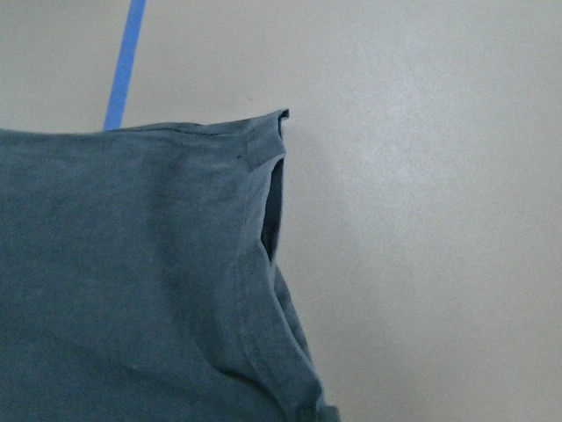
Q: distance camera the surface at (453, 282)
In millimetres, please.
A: 203
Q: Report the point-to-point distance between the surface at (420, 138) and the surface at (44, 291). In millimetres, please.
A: 212
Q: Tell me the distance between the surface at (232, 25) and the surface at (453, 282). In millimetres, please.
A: 203
